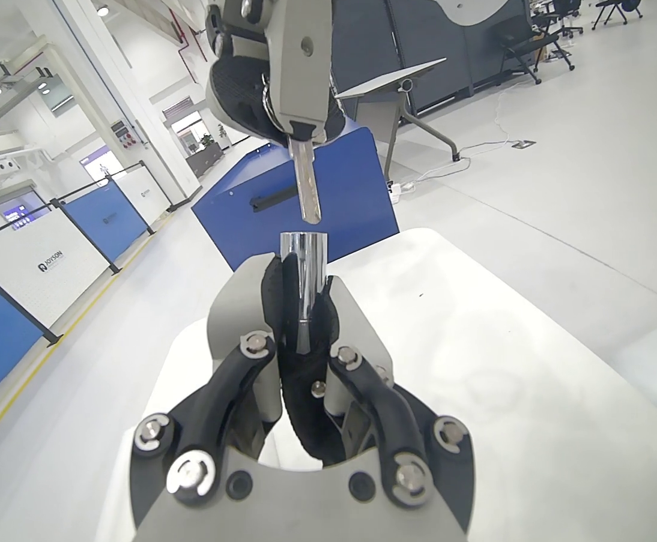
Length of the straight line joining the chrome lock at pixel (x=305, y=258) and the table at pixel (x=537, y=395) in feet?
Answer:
About 0.9 ft
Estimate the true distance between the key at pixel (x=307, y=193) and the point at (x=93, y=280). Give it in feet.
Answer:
About 14.9 ft
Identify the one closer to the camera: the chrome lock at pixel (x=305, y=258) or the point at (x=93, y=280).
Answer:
The chrome lock at pixel (x=305, y=258)
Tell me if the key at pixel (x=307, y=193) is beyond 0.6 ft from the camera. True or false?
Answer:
False
